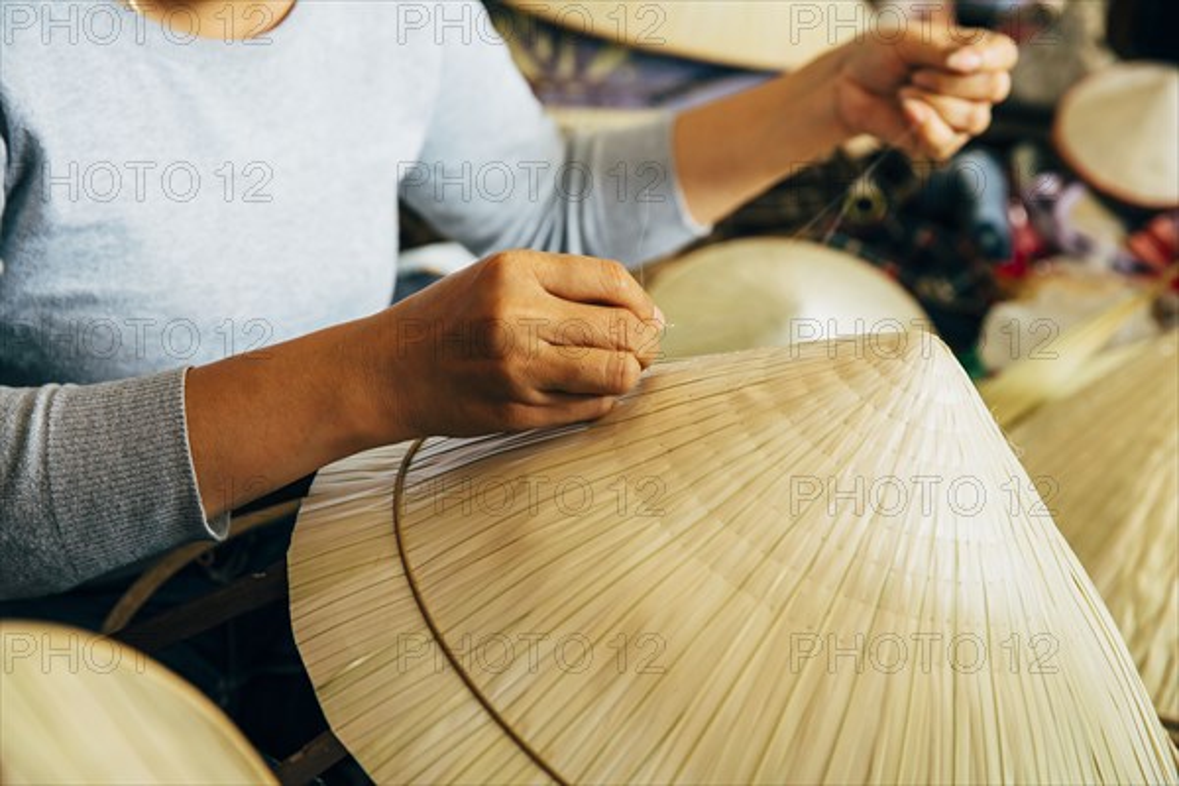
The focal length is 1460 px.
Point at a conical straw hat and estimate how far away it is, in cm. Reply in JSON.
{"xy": [775, 297], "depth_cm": 142.6}
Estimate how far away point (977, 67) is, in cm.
108.9
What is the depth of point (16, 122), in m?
0.91
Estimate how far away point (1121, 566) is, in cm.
102.9
